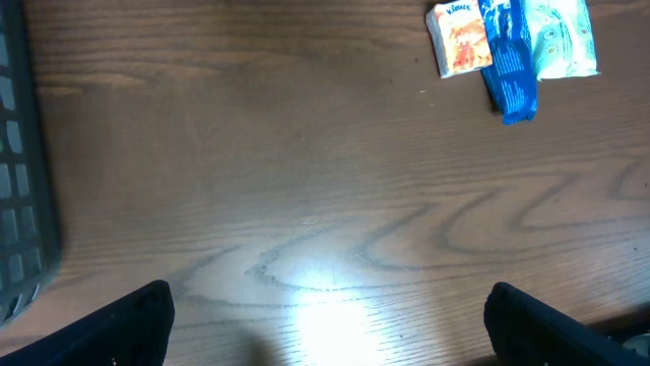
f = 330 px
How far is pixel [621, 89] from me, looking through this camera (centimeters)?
It's roughly 41.8 centimeters from the lens.
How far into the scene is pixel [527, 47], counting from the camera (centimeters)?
The camera is 36.9 centimeters from pixel [527, 47].
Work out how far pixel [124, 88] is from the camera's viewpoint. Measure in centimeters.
Somewhere near 32.7 centimeters.
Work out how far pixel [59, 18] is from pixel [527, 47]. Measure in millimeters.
489 millimeters
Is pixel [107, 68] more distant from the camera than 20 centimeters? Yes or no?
Yes.
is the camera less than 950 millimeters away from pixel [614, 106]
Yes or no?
Yes.
